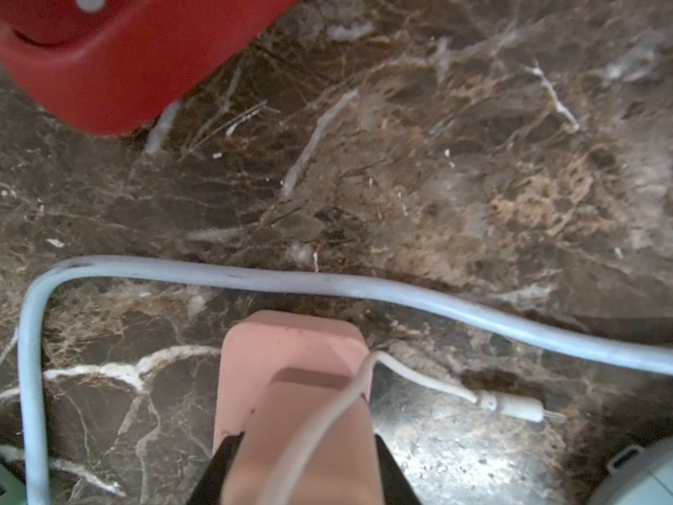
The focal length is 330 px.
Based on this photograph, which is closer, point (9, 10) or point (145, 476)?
point (9, 10)

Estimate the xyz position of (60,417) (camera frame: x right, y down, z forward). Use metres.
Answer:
(-0.114, 0.063, 0.123)

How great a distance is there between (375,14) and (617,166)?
0.091m

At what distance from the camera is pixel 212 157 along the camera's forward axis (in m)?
0.119

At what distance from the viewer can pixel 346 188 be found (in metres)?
0.119

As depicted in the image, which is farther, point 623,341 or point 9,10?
point 623,341

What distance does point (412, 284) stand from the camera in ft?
0.382

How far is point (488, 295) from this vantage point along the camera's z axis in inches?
4.73

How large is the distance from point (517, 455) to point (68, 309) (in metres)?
0.176

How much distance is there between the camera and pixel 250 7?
9.4cm

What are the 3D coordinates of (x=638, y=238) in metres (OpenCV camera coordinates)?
(0.097, -0.004, 0.119)

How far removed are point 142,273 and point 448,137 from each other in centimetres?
11.4

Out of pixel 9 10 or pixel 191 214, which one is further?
pixel 191 214

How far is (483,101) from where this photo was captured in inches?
4.64

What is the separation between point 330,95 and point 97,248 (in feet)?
0.337

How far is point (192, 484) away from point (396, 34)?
173 millimetres

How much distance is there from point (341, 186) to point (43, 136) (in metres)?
0.117

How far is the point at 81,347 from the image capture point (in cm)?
12.1

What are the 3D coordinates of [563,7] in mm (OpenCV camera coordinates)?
(71, -73, 117)

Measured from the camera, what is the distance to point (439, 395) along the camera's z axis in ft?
0.397

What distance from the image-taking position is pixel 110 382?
0.400ft
